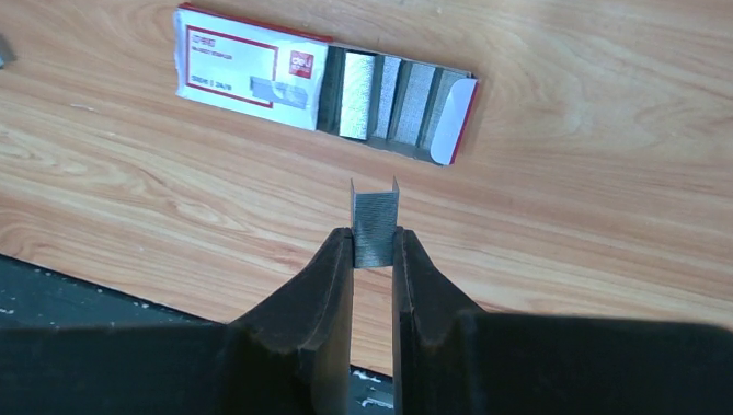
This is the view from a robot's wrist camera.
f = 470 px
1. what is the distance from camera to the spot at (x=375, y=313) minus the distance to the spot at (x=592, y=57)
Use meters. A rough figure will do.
0.08 m
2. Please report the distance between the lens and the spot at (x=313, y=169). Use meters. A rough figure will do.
0.22 m
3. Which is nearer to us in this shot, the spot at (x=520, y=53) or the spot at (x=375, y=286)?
the spot at (x=520, y=53)
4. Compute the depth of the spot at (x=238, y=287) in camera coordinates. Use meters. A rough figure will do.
0.27 m
